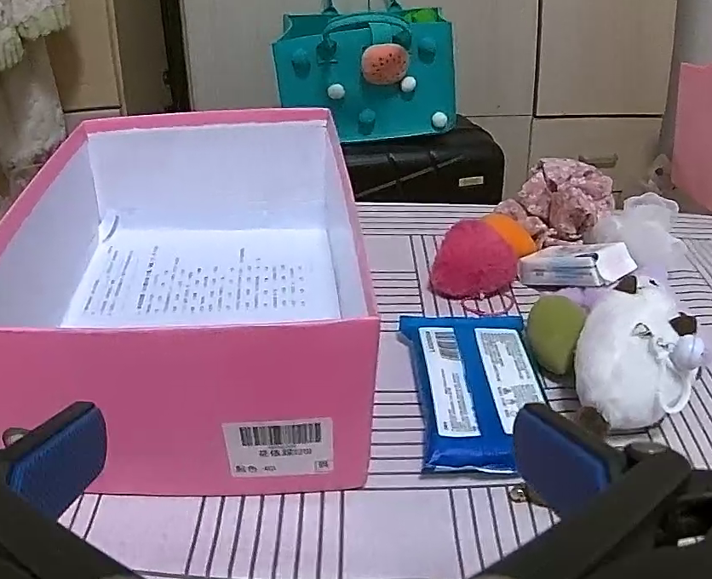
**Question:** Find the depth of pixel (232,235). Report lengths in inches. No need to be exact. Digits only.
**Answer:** 20

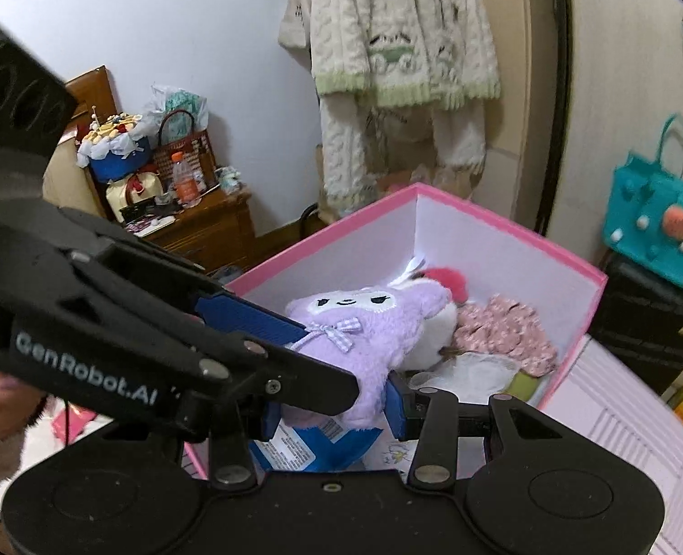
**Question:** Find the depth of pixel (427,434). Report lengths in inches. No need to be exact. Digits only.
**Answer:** 3

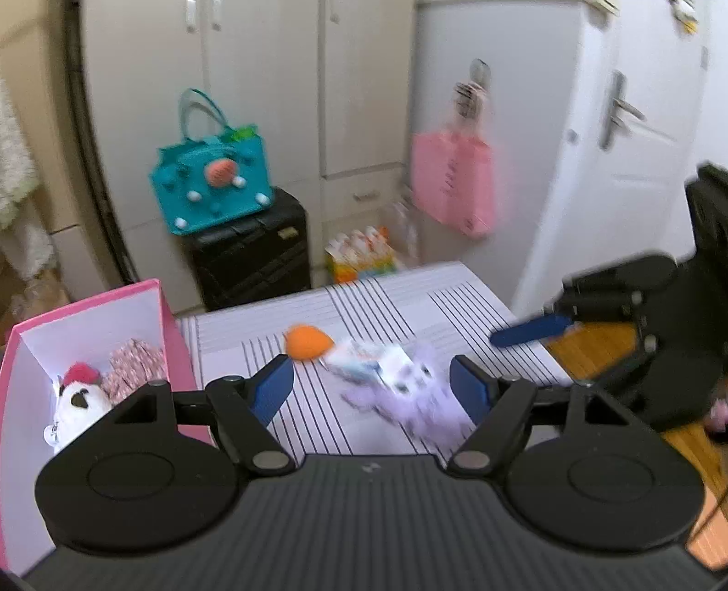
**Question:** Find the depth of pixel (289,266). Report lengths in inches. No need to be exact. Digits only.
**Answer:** 38

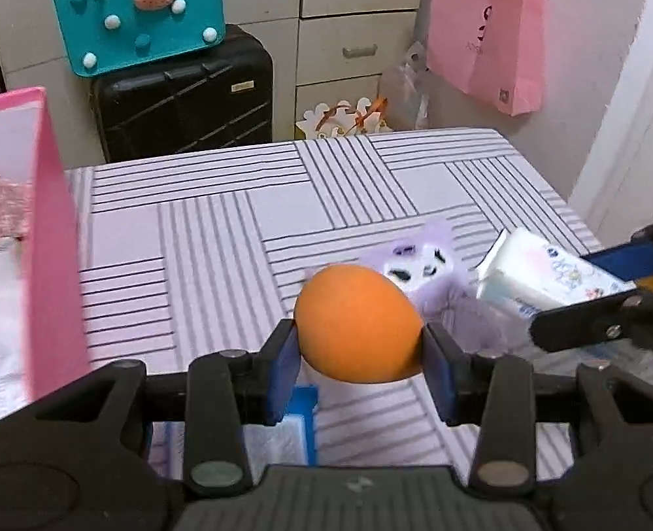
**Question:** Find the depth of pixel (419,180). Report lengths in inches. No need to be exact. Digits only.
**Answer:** 16

